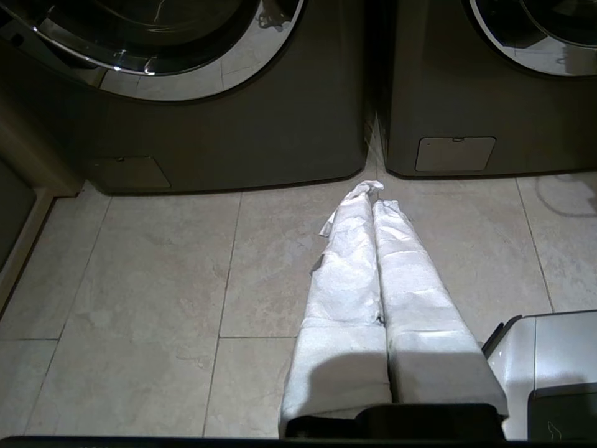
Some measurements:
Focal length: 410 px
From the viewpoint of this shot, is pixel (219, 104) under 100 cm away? Yes
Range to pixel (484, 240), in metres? 0.870 m
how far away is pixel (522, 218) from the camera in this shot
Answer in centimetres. 88.4 cm
